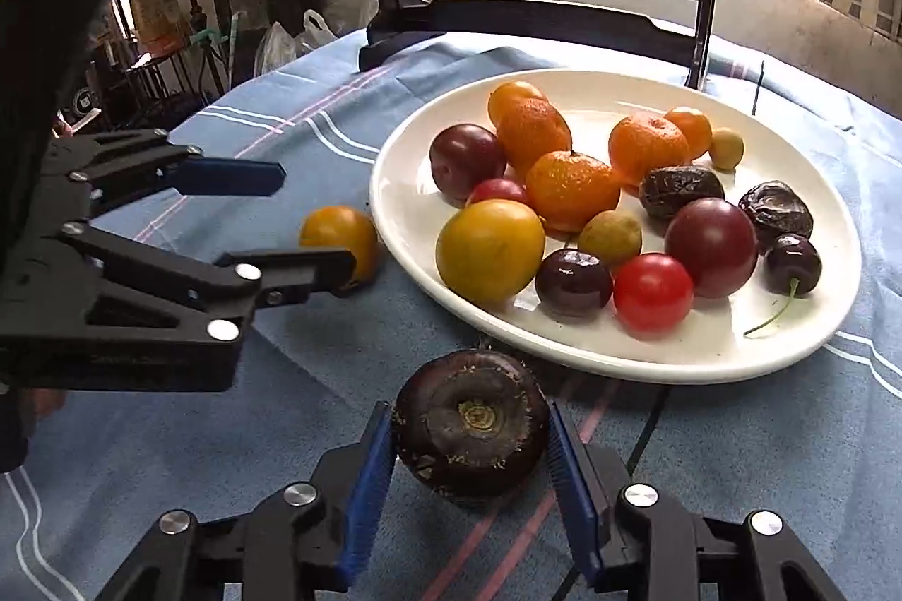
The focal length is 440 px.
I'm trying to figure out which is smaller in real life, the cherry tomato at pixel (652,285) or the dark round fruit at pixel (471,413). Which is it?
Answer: cherry tomato
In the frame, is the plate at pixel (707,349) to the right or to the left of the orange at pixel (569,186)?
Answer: right
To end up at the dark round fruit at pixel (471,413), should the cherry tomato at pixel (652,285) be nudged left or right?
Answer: left
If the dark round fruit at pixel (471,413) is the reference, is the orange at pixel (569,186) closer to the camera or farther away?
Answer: farther
